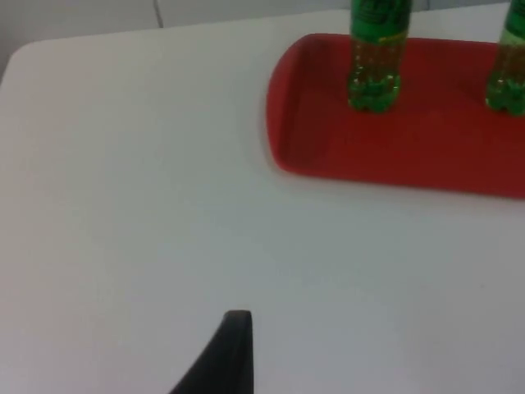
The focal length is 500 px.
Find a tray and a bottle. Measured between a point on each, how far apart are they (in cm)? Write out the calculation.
Tray: pixel (440, 139), depth ~ 55.0 cm
Bottle: pixel (380, 20), depth ~ 49.5 cm
Gap across the image ~ 13.4 cm
Depth gap = 55.0 - 49.5 = 5.5 cm
Total distance = sqrt(gap across the image**2 + depth gap**2) = sqrt(13.4**2 + 5.5**2) = 14.5 cm
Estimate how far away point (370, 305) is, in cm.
43.2
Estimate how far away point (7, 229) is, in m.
0.504
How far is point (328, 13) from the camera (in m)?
0.732
